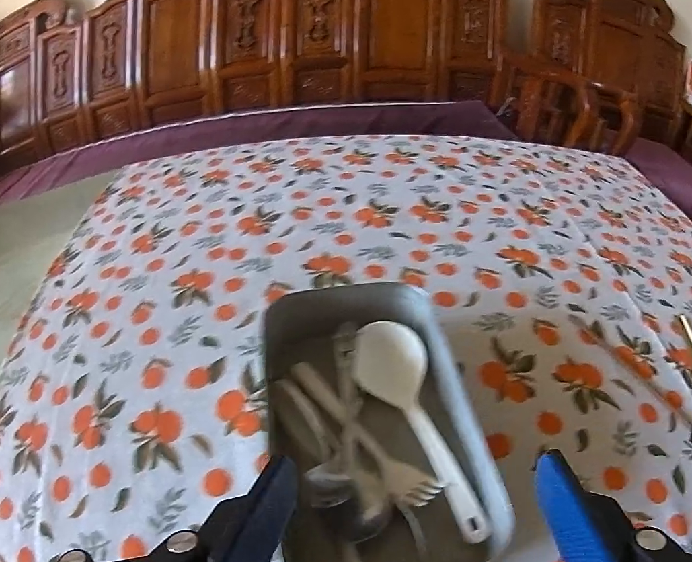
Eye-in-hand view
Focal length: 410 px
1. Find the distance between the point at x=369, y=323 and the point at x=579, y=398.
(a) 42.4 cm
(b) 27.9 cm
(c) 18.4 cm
c
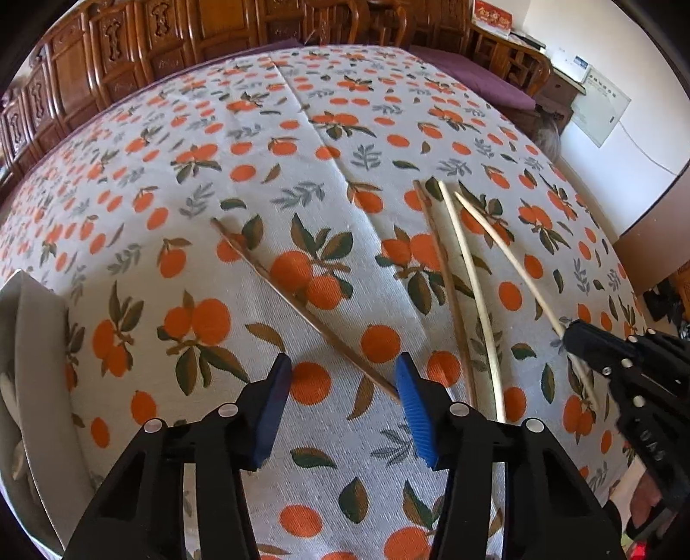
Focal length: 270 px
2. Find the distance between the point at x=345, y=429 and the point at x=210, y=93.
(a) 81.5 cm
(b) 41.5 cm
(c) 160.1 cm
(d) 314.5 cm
b
